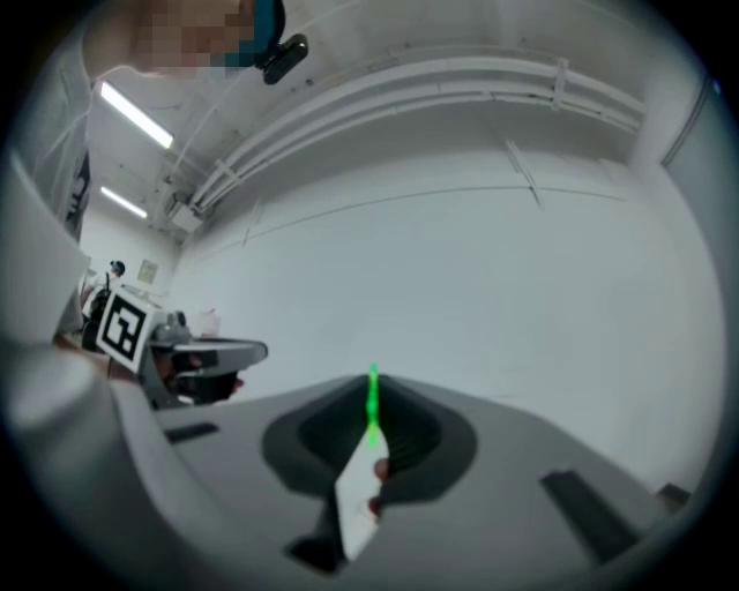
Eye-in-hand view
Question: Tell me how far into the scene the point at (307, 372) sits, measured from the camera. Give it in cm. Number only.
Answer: 86.9

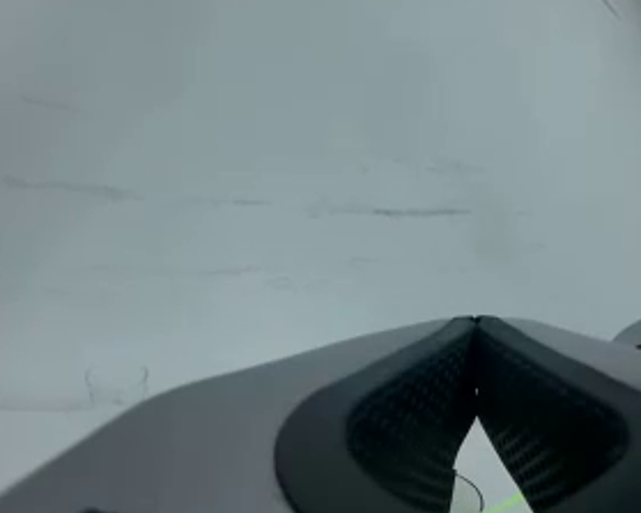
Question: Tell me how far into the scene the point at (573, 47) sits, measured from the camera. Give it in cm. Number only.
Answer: 82.6

